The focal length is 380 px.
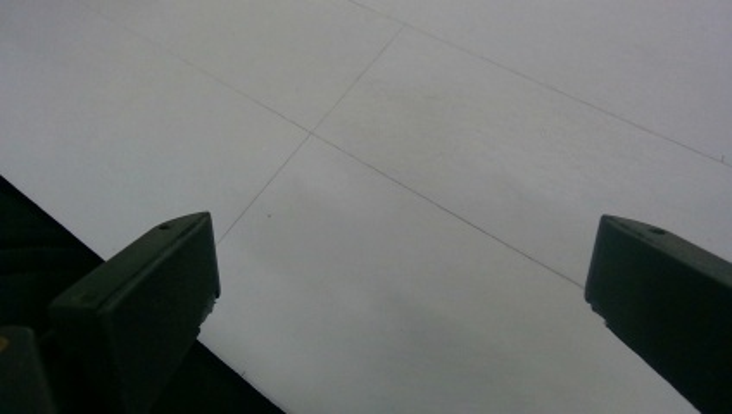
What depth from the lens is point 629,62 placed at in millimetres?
206

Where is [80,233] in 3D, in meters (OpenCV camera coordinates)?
(-0.141, 0.013, 0.184)

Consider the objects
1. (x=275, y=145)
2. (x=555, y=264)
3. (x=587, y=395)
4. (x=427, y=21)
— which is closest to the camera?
(x=587, y=395)

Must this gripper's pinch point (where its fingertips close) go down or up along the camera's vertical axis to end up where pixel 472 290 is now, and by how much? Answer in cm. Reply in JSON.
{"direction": "down", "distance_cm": 3.0}

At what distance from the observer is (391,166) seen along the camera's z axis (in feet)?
0.621

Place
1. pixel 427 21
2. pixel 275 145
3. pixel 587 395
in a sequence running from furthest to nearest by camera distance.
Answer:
pixel 427 21 > pixel 275 145 > pixel 587 395

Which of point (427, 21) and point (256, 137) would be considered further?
point (427, 21)

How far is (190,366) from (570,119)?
21.5 centimetres

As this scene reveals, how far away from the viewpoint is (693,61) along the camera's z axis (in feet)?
0.670

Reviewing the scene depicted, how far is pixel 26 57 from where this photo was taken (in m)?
0.231

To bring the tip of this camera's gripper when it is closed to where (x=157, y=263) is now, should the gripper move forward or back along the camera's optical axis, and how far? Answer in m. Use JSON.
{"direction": "back", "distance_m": 0.044}

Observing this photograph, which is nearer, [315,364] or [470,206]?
[315,364]

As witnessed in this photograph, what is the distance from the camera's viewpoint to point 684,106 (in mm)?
194

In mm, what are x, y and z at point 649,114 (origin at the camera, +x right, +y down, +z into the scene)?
(147, -48, 193)

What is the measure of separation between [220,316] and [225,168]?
0.245ft

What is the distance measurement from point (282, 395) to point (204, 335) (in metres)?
0.043

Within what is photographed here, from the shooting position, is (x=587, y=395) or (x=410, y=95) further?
(x=410, y=95)

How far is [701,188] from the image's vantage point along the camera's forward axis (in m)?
0.176

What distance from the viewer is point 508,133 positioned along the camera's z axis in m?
0.193

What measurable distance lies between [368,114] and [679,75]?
16.9cm

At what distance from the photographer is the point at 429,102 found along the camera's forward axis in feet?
0.666

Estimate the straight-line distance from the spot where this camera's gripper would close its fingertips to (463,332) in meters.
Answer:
0.072

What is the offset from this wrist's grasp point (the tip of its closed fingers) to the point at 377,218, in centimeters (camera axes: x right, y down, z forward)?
(-0.3, -0.1, 6.7)

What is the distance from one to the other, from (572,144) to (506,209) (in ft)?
0.169

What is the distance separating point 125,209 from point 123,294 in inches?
6.01

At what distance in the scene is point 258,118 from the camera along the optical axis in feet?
0.672

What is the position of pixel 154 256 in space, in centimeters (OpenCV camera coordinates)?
(-3.9, 0.9, 7.0)
